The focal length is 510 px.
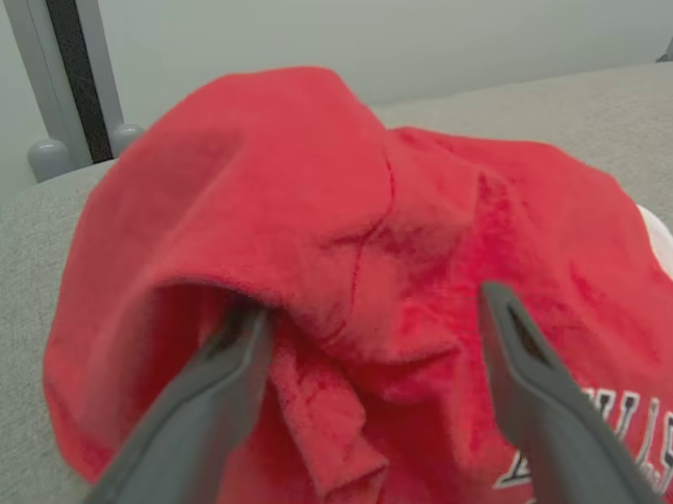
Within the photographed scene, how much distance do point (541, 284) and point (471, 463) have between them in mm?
52

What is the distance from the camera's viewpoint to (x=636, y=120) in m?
0.364

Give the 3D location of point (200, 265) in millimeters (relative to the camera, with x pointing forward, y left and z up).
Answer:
(88, 23, -2)

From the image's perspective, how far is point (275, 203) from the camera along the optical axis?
0.097 m

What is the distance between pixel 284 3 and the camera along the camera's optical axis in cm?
53.6

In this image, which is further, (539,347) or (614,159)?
(614,159)

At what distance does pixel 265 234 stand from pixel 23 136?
507 millimetres

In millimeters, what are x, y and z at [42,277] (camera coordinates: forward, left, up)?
(245, 136, -12)

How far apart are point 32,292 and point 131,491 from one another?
20.9 cm

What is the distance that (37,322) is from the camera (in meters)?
0.223

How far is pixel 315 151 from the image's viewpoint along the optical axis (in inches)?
4.21

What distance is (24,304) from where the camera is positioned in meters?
0.235

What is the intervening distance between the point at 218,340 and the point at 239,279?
0.011 metres

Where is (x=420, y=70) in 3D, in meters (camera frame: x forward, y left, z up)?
(0.669, -0.110, 0.240)

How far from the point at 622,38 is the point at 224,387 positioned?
0.966 meters

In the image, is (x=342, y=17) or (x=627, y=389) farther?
(x=342, y=17)

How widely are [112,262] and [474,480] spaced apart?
103 mm

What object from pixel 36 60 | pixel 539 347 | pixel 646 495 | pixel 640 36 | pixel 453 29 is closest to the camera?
pixel 646 495

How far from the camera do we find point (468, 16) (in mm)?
647

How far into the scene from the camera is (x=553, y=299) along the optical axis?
13.5 cm

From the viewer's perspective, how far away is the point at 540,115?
1.196ft

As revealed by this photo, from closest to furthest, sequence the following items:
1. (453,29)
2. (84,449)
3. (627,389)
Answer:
(627,389) → (84,449) → (453,29)
